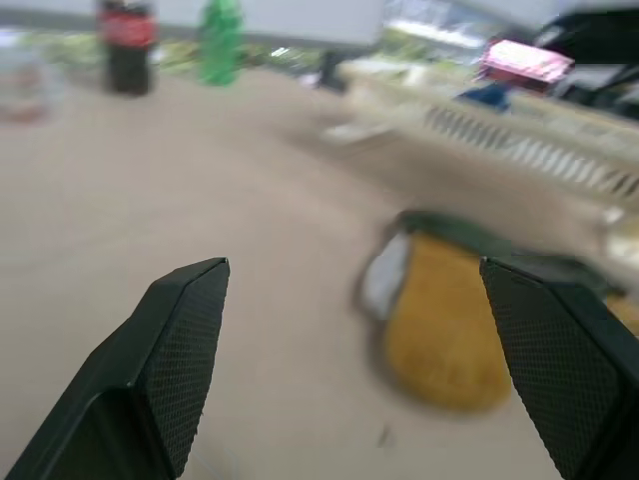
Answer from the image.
- Could you check which is nearer to the camera, the surface at (x=378, y=77) or the yellow sock at (x=439, y=340)?
- Going with the yellow sock at (x=439, y=340).
- How far apart are the surface at (x=177, y=426) and the yellow sock at (x=439, y=340) in real space, point to point?
- Approximately 16.3 cm.
- Pick the nearer of the surface at (x=392, y=400) and the surface at (x=562, y=135).
- The surface at (x=392, y=400), it seems.
- How far apart are the surface at (x=380, y=228) and the surface at (x=378, y=77) in real space, point to point?
- Around 16.5 cm.
